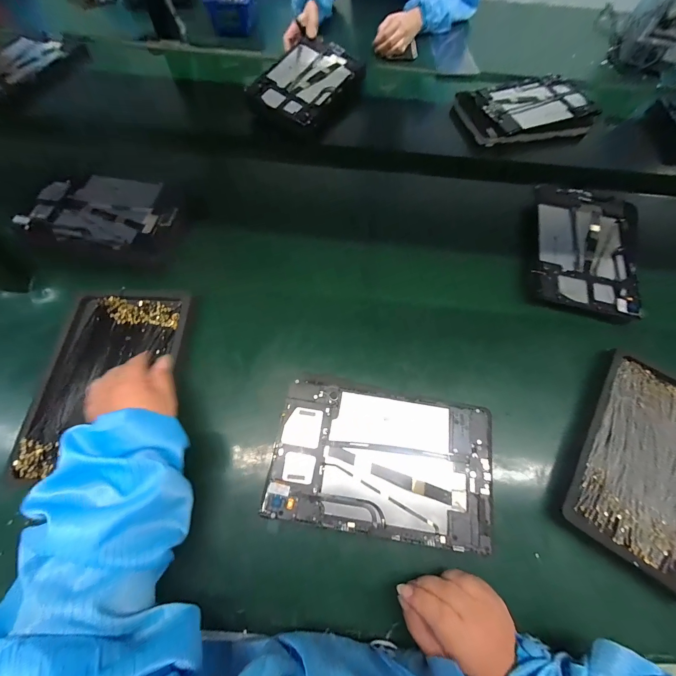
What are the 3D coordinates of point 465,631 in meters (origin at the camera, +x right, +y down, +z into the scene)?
(0.109, 0.252, 0.266)

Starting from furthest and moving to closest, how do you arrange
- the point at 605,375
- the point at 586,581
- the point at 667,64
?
the point at 667,64 → the point at 605,375 → the point at 586,581

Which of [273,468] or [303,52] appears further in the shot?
[303,52]

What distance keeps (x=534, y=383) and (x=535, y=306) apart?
12.0cm

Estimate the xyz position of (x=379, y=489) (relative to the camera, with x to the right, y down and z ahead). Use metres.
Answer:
(0.046, 0.166, 0.338)

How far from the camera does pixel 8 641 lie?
185 millimetres

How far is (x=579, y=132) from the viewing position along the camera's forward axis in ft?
2.045

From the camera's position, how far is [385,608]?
12.34 inches

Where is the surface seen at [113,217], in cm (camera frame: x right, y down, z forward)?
(-35.3, -19.0, 48.8)

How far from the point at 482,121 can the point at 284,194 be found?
440 millimetres

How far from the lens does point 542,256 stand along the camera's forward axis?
48.1 cm

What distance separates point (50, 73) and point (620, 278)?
116.2 centimetres

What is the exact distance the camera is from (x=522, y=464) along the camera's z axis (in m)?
0.378

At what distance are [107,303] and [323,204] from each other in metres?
0.360

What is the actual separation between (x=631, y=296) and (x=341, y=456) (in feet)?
1.555

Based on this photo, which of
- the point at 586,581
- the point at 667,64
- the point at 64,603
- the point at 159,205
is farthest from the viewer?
the point at 667,64

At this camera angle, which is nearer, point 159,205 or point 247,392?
point 247,392

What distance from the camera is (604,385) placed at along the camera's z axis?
403 mm

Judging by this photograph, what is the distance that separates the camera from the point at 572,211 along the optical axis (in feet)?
1.711

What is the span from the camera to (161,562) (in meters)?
0.270

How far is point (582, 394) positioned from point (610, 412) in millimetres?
35

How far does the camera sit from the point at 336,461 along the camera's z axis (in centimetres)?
34.8

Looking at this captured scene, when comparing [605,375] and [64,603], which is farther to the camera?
[605,375]
